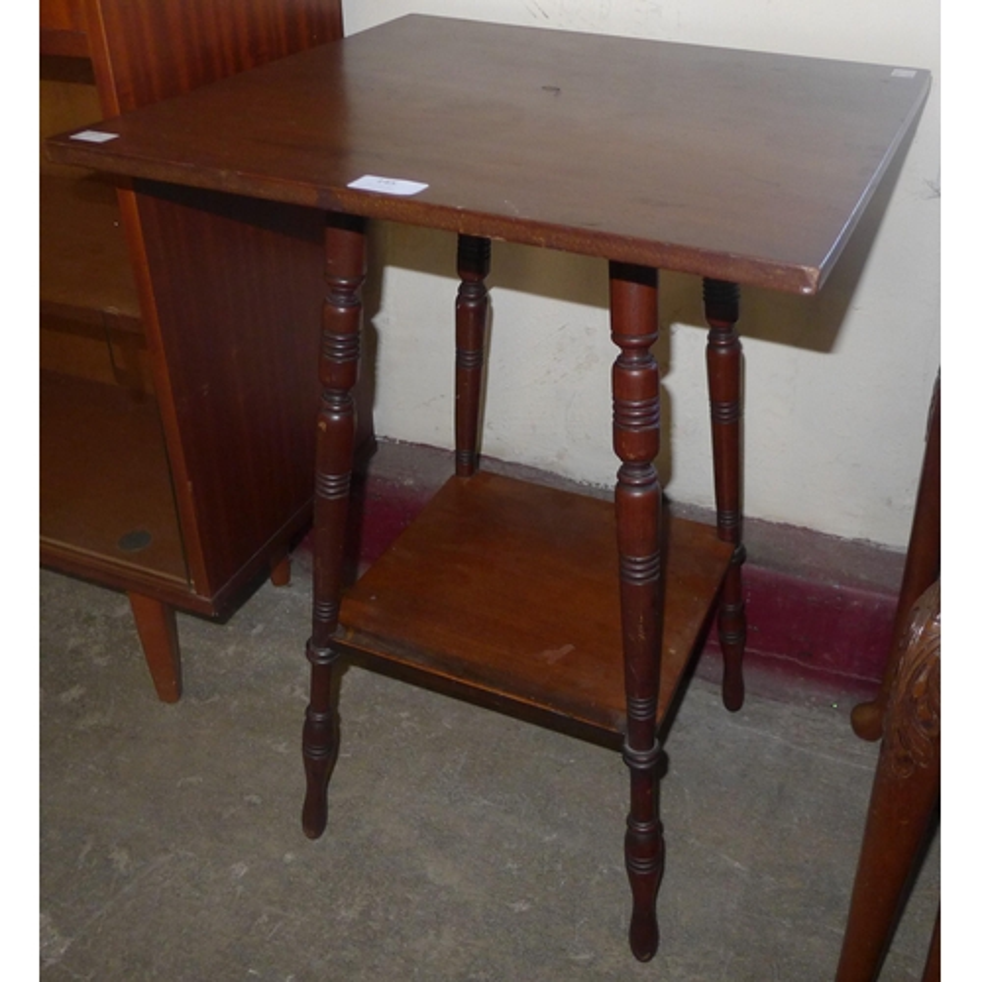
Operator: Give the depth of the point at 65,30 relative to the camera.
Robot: 137.9 centimeters
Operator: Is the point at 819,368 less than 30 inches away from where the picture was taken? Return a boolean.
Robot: false
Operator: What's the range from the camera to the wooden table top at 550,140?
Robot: 130.4 centimeters
